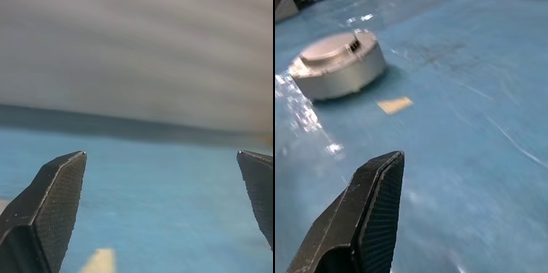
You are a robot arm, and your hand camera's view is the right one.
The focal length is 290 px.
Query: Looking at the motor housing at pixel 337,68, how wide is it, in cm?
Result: Approximately 9.5 cm.
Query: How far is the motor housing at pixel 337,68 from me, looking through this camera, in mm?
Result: Approximately 281 mm.
